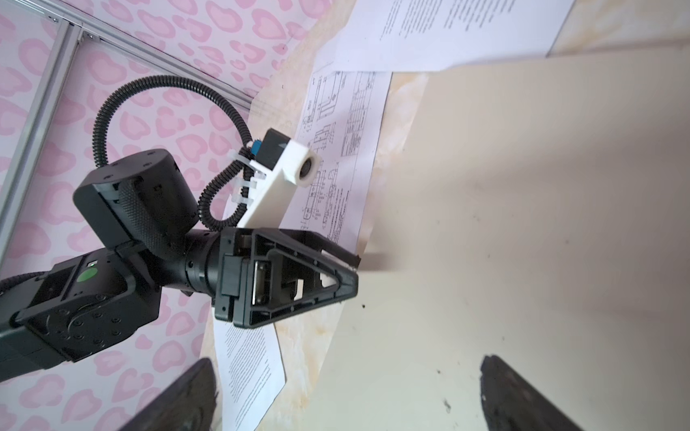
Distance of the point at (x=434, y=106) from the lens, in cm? 22.4
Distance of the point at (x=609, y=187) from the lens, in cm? 12.7
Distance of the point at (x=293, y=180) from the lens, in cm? 22.0
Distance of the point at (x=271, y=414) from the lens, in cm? 33.5
